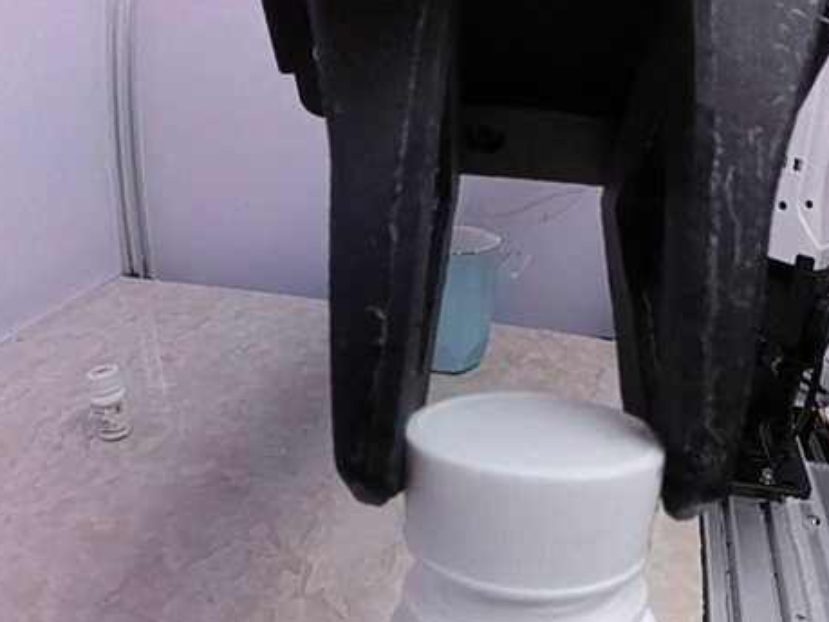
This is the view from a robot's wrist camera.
To pick up the white cap at (531,490), how wide is it across in centimeters? Digits only. Answer: 2.5
What is the Euclidean distance between the white cap at (531,490) and the small white vial at (105,386) in centimeters? Digits only. Answer: 45.4
